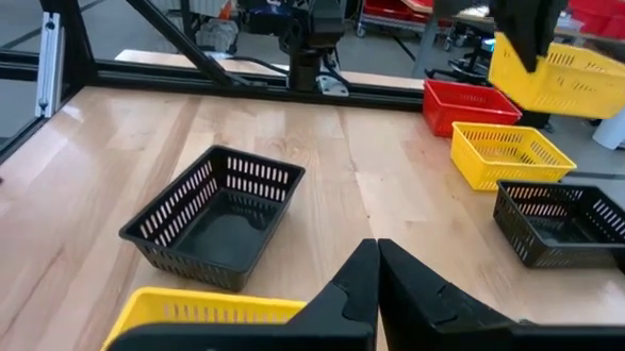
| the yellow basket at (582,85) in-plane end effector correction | Right 24.7 centimetres; up 3.5 centimetres. |
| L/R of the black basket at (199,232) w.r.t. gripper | Left. |
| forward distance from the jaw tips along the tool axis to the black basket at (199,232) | 21.8 centimetres. |
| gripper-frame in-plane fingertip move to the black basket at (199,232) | Left 15.8 centimetres; down 10.5 centimetres. |
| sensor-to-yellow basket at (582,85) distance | 36.7 centimetres. |
